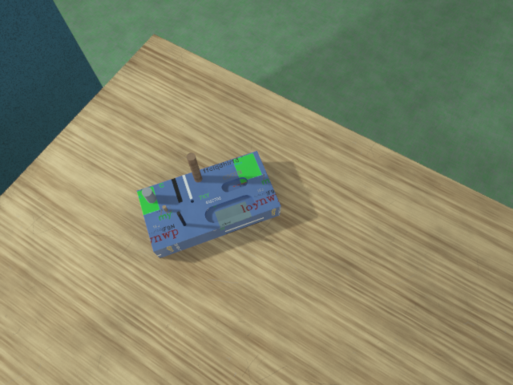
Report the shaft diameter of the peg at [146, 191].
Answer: Roughly 0.012m
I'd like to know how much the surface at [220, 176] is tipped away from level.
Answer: Roughly 0°
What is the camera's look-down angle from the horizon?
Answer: Roughly 67°
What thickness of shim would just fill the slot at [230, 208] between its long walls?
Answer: Roughly 0.021m
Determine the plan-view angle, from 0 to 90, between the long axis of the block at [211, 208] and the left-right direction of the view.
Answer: Roughly 21°
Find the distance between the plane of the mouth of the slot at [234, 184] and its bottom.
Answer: Roughly 0.005m
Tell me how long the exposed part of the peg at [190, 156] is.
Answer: Roughly 0.057m
